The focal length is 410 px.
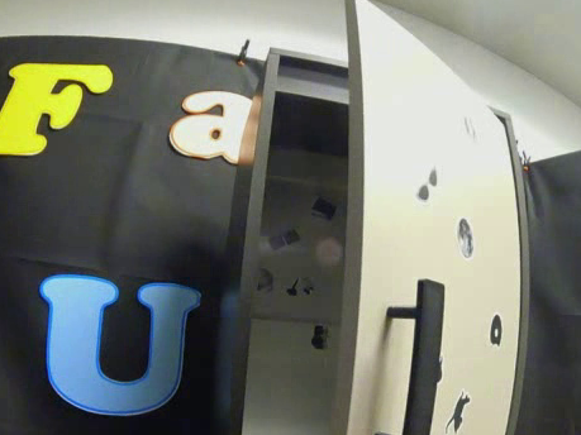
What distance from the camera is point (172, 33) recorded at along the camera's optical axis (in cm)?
108.7

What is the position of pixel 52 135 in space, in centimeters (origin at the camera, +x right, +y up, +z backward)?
(-51.3, 23.9, -78.1)

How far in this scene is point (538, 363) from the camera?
1.08m

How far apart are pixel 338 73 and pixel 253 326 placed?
1.661ft

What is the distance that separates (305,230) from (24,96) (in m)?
0.74

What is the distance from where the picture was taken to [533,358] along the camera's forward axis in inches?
43.28

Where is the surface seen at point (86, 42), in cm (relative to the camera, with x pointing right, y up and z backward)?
(-50.9, 56.9, -89.1)

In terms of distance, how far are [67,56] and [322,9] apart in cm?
103.2

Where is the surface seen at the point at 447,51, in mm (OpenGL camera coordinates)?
(762, 985, -1763)

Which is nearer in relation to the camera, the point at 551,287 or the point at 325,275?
the point at 325,275

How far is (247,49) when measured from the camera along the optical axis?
3.789 ft

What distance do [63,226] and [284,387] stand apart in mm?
576

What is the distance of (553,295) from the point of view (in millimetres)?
1144

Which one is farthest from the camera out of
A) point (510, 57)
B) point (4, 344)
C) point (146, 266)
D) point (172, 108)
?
point (510, 57)

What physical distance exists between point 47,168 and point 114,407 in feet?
1.96

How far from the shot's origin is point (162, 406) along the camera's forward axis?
2.379 ft

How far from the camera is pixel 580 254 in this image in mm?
1118

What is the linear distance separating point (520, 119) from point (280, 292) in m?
1.79

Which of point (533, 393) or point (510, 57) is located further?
point (510, 57)

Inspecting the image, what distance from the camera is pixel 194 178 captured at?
0.93 m

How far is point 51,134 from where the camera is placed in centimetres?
78.1

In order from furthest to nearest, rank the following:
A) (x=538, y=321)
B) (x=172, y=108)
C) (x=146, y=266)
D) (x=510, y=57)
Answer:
(x=510, y=57) > (x=538, y=321) > (x=172, y=108) > (x=146, y=266)

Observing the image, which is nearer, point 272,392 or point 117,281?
point 272,392
